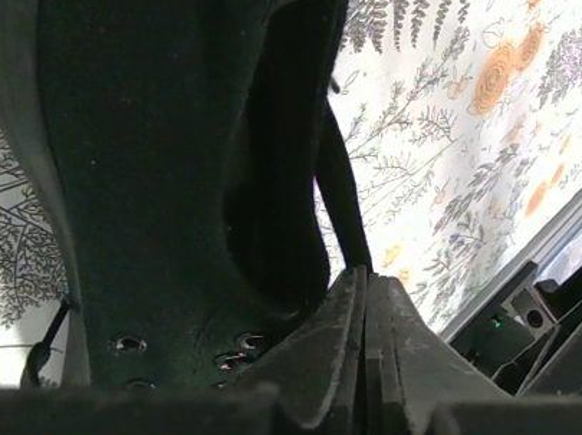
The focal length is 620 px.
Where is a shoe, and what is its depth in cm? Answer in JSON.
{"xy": [151, 7], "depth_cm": 10.5}
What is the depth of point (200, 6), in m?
0.10
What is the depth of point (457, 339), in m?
0.56
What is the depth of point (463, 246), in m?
0.46
